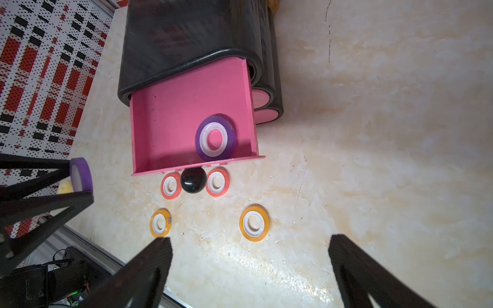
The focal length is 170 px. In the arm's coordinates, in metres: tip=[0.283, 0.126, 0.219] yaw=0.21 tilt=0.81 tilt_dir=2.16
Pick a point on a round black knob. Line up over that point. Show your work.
Round black knob: at (194, 177)
Going straight down, the gripper lands at: (295, 219)
Error right in the picture ≈ -0.095 m
Error up in the picture ≈ 0.050 m
Picture right, in the arm's axes = (cos(yaw), sin(yaw)) = (cos(0.21), sin(0.21)) = (0.978, 0.208)
Picture up, in the arm's axes = (-sin(yaw), cos(yaw)) = (-0.208, 0.978)
Move = error right × picture right + error up × picture up = -0.095 × (0.978, 0.208) + 0.050 × (-0.208, 0.978) = (-0.103, 0.029) m
New position = tip + move = (0.283, 0.126) + (-0.103, 0.029) = (0.180, 0.155) m
Distance to move = √((-0.103)² + 0.029²) = 0.107 m
Lined up already (within 0.02 m)? 0.107 ≥ 0.02, so no
